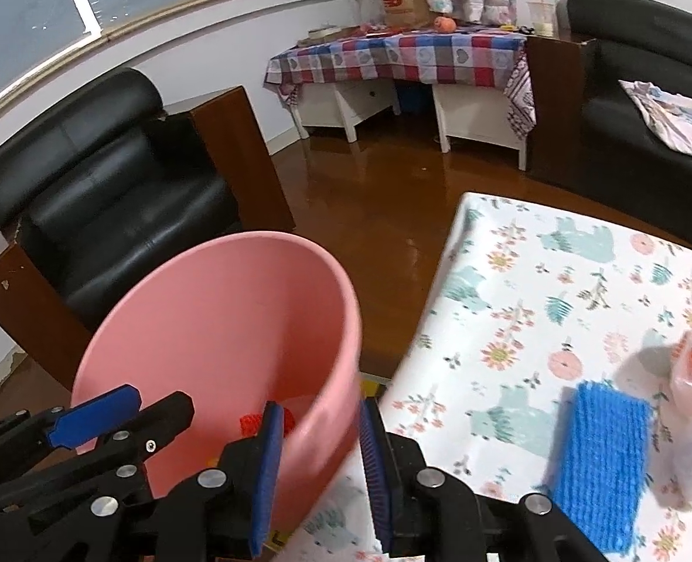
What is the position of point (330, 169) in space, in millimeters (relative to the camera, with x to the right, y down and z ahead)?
(-64, -507, 1590)

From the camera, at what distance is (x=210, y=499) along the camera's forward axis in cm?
6.4

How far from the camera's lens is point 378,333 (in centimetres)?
87.5

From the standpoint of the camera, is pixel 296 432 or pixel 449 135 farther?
pixel 449 135

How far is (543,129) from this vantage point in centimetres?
101.2

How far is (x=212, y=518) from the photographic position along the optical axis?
6.1 cm

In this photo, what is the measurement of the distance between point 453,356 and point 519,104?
3.765ft

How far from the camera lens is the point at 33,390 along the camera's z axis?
0.990 meters

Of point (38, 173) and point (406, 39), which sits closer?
point (38, 173)

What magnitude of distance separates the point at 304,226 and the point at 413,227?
391 millimetres

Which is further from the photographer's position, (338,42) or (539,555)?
(338,42)

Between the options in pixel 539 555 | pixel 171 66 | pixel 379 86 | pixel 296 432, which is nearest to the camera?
pixel 539 555

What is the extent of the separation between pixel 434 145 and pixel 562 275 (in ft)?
4.849

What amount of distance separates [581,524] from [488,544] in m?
0.112

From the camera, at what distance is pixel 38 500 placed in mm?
58

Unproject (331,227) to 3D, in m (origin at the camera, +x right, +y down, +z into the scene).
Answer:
(-0.047, -0.187, 1.246)

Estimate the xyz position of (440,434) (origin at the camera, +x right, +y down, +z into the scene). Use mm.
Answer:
(53, 82, 179)

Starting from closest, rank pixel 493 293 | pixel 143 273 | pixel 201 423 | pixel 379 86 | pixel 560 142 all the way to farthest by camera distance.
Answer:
pixel 493 293 → pixel 201 423 → pixel 143 273 → pixel 560 142 → pixel 379 86

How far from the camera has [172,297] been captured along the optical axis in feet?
0.991

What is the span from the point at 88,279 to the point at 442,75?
4.390 ft

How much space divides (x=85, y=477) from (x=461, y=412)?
182 millimetres

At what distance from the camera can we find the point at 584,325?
0.668ft

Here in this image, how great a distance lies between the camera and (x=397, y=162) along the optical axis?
150.6cm
